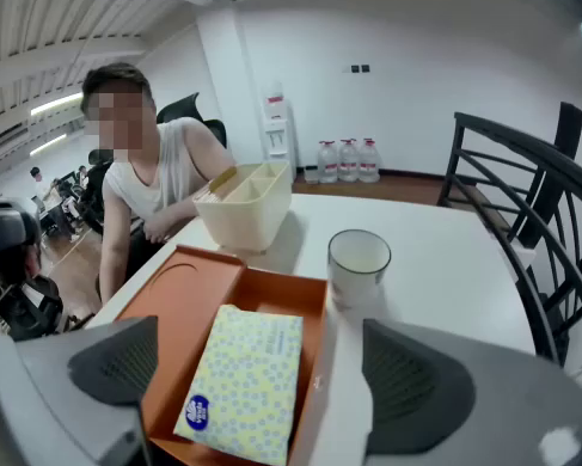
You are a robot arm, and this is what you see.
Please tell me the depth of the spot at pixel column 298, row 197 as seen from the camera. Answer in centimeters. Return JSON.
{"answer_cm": 52.3}
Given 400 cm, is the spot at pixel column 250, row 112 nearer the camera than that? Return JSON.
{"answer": true}
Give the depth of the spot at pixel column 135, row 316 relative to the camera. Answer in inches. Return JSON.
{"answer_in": 7.0}
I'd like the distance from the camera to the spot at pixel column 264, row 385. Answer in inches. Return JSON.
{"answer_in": 4.7}
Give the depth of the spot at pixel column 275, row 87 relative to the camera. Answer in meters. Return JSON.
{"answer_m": 1.692}
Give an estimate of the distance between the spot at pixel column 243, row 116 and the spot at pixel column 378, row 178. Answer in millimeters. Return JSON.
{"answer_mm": 1954}
